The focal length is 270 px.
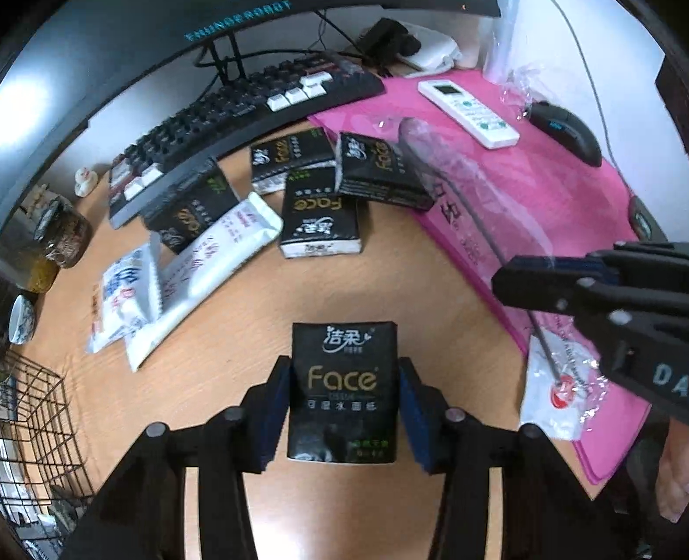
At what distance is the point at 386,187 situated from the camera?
14.6 centimetres

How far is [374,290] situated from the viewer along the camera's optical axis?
15.4 cm

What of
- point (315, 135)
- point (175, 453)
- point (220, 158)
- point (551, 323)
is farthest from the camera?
point (220, 158)

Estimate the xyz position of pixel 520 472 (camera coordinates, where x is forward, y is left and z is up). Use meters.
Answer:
(0.048, -0.049, -0.053)

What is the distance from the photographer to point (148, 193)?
7.64 inches

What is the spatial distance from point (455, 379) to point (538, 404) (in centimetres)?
5.5

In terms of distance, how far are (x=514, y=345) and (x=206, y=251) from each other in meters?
0.198

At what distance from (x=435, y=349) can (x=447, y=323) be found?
0.017 m

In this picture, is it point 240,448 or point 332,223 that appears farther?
point 332,223

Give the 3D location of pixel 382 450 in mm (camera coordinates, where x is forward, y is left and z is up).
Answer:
(92, -16, -69)

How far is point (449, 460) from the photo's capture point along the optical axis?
0.202 feet

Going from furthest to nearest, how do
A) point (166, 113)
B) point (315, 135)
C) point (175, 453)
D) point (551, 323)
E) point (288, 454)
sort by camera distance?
point (166, 113) > point (315, 135) > point (551, 323) > point (288, 454) > point (175, 453)

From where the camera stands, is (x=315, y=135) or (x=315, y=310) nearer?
(x=315, y=310)

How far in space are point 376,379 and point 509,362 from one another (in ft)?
0.288

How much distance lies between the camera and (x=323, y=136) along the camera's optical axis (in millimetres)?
186

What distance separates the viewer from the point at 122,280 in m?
0.120

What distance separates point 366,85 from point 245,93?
0.404ft

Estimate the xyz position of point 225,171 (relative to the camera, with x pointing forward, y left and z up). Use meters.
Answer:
(0.208, 0.104, 0.097)

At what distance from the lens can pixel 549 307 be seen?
8.2 centimetres

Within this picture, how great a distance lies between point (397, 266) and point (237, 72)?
33.1 cm

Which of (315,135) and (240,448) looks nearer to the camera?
(240,448)

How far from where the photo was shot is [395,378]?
0.105 meters

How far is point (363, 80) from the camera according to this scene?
218 mm
